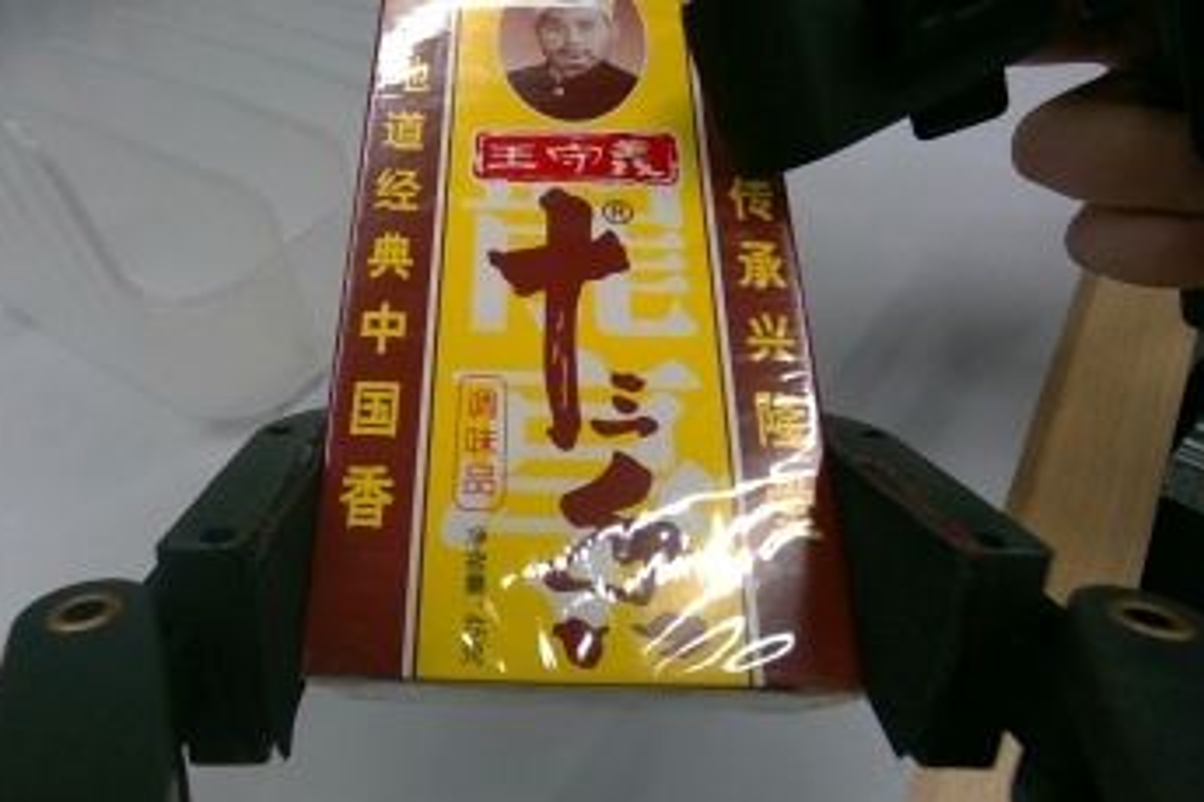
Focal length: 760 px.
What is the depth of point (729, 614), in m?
0.07
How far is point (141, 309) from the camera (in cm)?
16.6
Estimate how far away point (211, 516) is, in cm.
7.0
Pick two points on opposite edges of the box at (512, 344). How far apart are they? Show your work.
Real size ≈ 5.2 cm
Edge pixels: (341, 344), (806, 344)
Apparent size = 806 - 341 = 465 px
